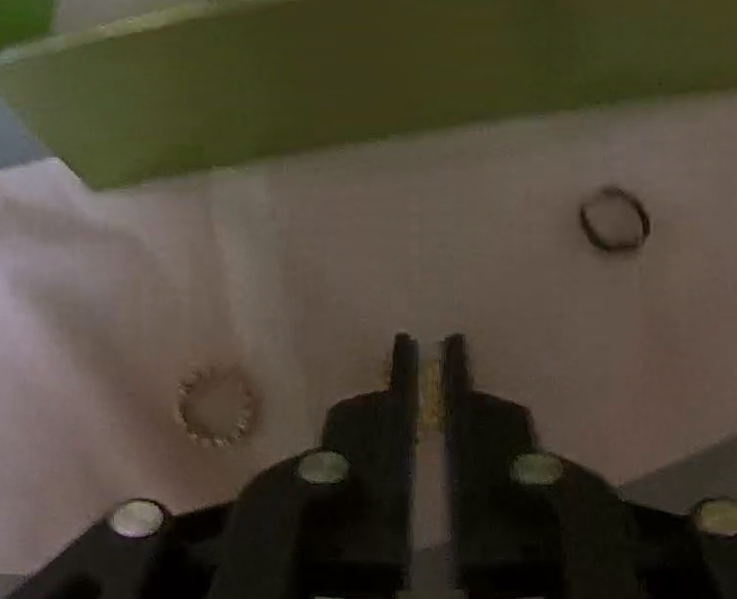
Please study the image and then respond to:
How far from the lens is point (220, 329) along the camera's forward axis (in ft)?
0.525

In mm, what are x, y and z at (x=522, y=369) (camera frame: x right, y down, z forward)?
(41, 20, 158)

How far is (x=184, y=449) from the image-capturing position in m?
0.154

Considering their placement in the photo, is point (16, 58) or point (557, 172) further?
point (557, 172)

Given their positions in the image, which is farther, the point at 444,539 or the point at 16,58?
the point at 444,539

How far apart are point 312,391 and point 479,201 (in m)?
0.070

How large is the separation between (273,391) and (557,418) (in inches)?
2.98

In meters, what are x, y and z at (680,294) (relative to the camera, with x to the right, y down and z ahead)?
(0.092, 0.001, 0.161)

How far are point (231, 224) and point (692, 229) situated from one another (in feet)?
0.454

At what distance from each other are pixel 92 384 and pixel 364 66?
113 mm

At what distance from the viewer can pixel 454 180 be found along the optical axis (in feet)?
0.551

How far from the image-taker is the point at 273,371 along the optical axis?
15.8 centimetres

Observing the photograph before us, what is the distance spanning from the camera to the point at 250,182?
168mm

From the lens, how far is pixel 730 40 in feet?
0.459

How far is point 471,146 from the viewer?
0.558 ft

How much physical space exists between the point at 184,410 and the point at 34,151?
0.320ft

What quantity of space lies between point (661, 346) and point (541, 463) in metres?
0.097

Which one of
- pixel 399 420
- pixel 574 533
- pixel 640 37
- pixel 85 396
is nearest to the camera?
pixel 574 533

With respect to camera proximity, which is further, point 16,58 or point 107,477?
point 107,477

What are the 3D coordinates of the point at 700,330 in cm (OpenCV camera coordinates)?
(9.7, 1.2, 15.9)

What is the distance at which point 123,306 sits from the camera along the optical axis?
161mm

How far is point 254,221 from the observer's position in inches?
6.53

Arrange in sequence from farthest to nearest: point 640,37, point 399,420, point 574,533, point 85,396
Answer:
1. point 85,396
2. point 640,37
3. point 399,420
4. point 574,533
